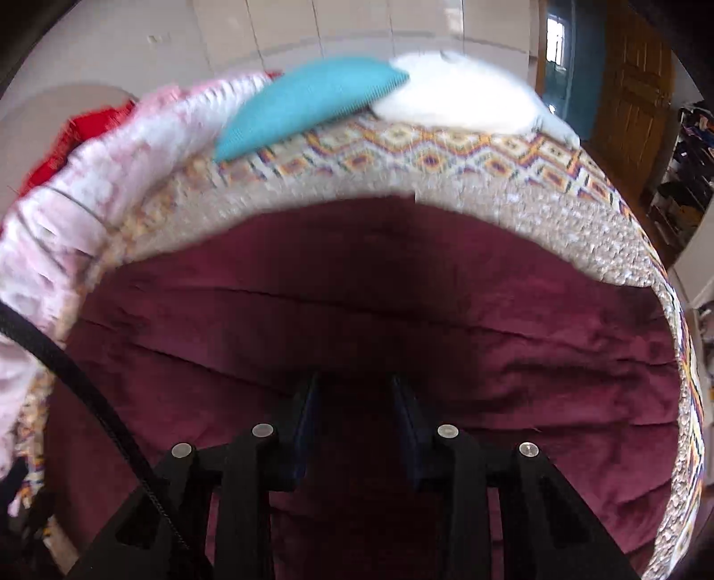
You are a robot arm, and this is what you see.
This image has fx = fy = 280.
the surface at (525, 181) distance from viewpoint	34.2 centimetres
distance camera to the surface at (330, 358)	13.5 centimetres
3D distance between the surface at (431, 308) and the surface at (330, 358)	5.9 centimetres
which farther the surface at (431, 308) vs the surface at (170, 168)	the surface at (170, 168)
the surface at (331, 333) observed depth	14.1 centimetres
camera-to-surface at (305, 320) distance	14.6 centimetres
